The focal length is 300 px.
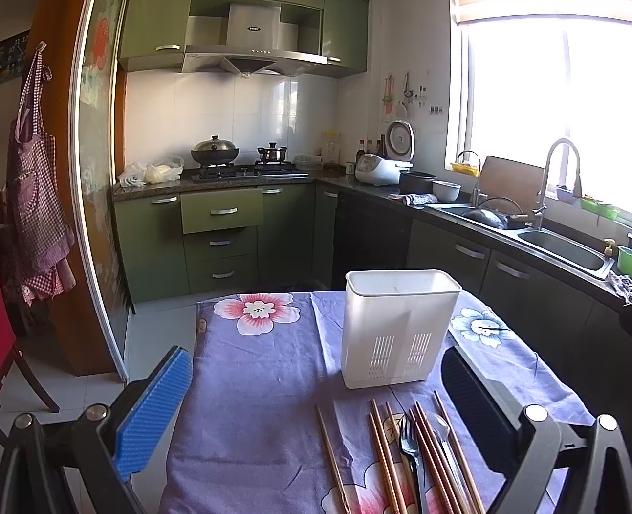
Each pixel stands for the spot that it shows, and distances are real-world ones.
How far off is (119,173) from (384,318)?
1.971 metres

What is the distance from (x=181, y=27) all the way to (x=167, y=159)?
3.079 ft

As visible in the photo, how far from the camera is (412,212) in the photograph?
1.195m

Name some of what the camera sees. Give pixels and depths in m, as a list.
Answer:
- chopsticks (387, 466): 0.269 m
- cloth (259, 414): 0.340 m
- holder (399, 326): 0.350 m
- spoon (445, 435): 0.305 m

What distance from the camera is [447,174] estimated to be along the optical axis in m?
1.631

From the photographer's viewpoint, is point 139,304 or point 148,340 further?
point 139,304

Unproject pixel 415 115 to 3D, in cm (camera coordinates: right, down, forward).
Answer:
(64.9, -93.1, 174.9)

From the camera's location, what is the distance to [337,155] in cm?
243.2

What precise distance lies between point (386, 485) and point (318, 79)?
8.625ft

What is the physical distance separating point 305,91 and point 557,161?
6.316 ft

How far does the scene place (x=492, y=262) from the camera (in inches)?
34.52

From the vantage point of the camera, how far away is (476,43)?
1300 mm

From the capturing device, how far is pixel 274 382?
1.302ft

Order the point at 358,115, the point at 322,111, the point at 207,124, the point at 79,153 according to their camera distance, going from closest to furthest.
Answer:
the point at 79,153
the point at 207,124
the point at 358,115
the point at 322,111

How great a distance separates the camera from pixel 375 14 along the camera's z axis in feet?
5.737

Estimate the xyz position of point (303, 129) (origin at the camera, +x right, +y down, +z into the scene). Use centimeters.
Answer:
(-10.0, -105.5, 233.3)

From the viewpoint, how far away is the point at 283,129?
88.54 inches

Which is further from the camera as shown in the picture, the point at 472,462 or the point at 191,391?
the point at 191,391
